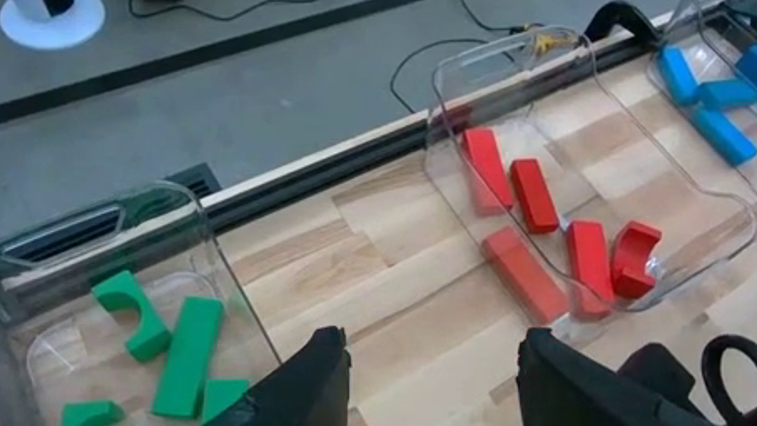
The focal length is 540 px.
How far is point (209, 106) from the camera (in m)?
1.610
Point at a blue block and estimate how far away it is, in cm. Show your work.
Position in the image: (721, 132)
Edges: (698, 109), (746, 160)
Size in the image = √((746 − 698)² + (160 − 109)²) = 70 px
Physical size ≈ 7.5 cm
Depth = focal length × physical size ÷ size in the image = 540 × 7.5 ÷ 70 = 57.9 cm
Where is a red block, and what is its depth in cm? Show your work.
Position in the image: (508, 254)
Edges: (494, 234), (557, 318)
Size in the image = √((557 − 494)² + (318 − 234)²) = 105 px
Physical size ≈ 9.0 cm
Depth = focal length × physical size ÷ size in the image = 540 × 9.0 ÷ 105 = 46.3 cm
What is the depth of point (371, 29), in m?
1.853
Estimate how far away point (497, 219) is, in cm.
50.8
